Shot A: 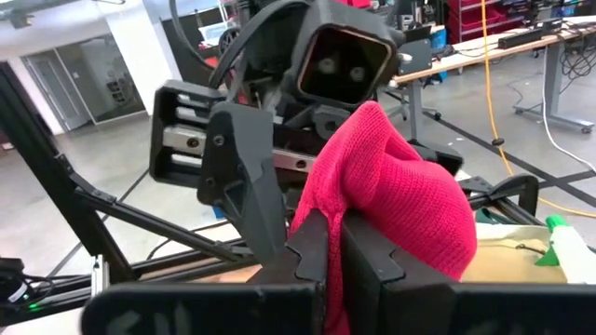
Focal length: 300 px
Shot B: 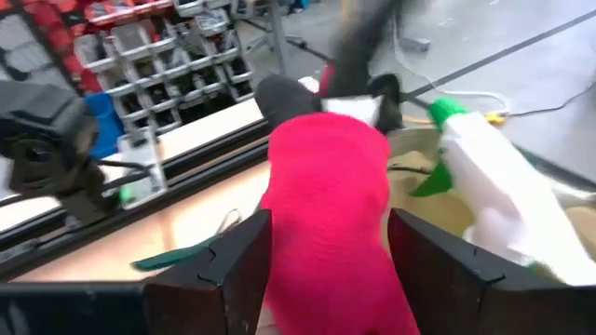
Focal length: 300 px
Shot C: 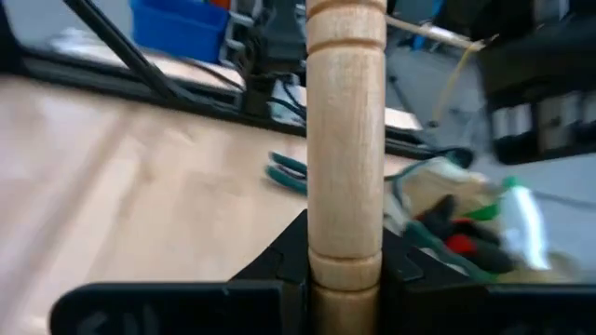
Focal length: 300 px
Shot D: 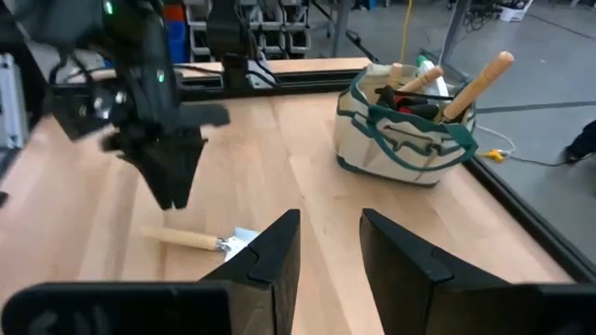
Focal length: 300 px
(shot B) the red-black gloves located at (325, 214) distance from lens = 108 millimeters
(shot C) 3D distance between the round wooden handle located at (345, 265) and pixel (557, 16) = 151 millimeters
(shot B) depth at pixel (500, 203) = 116 millimeters
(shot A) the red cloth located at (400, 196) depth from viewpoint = 100 millimeters
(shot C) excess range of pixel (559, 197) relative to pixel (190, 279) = 2091 millimeters
